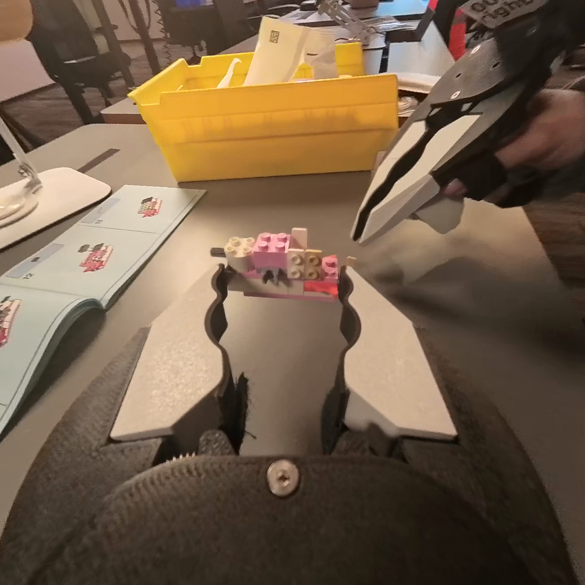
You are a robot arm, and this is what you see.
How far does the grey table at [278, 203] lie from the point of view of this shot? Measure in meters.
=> 0.318
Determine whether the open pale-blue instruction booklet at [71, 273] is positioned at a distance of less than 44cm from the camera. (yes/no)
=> Yes.
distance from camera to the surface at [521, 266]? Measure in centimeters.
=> 23.2
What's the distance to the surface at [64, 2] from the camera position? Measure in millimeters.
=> 1905
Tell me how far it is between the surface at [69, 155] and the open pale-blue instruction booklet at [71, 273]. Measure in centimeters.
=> 34.9
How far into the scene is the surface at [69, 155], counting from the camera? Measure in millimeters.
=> 457
